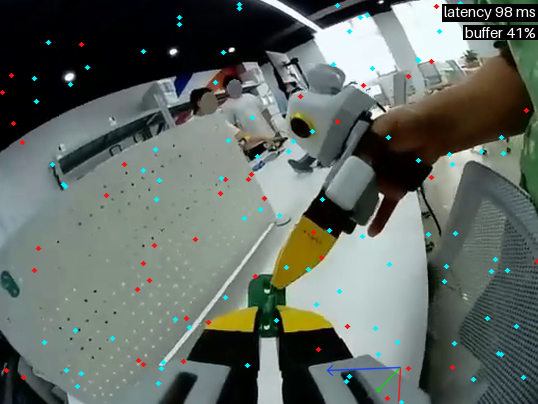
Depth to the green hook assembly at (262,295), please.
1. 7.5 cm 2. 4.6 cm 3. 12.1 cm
3
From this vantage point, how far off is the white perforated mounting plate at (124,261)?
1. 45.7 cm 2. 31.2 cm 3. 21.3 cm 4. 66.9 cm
2
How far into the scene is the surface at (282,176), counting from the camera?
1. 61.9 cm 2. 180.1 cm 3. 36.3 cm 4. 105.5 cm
4
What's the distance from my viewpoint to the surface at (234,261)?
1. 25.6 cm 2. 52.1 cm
2
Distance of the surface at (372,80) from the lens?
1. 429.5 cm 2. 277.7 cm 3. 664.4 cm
1
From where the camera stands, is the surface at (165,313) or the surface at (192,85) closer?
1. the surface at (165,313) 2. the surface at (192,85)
1
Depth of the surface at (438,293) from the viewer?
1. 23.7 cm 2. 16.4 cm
1
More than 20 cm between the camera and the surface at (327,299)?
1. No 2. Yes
2
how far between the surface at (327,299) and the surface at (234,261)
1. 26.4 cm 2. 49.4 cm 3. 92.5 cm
1
